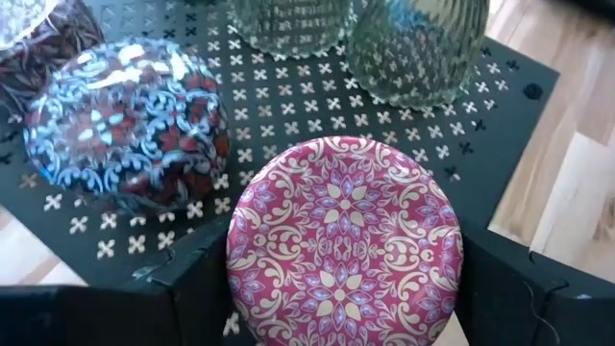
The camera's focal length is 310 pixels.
From the viewpoint of this photo, the pink patterned cup at pixel <345, 241> is 0.08 meters away.
Measured from the camera, pixel <310, 329> is 0.08 meters away.
The distance between the lens and pixel <115, 132> is 0.09 meters.
In this image, the depth of pixel <504, 323> is roughly 0.07 meters.
Relative to the camera, pixel <240, 322> sits at a depth of 0.11 meters.
